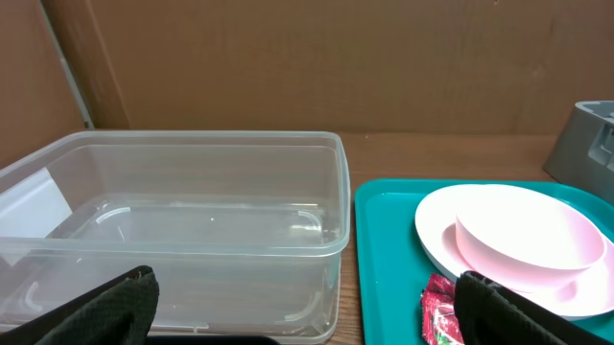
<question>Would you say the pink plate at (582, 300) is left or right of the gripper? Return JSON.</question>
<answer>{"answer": "right"}</answer>
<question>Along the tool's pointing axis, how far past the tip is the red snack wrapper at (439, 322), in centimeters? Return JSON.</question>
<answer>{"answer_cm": 9.7}</answer>
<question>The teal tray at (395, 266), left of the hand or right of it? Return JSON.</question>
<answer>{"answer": "right"}</answer>
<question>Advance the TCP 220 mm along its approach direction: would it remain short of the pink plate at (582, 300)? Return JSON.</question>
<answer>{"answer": false}</answer>
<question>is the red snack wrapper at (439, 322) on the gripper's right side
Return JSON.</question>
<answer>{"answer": true}</answer>
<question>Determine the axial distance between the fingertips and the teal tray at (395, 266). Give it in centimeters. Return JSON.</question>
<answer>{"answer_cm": 16.9}</answer>
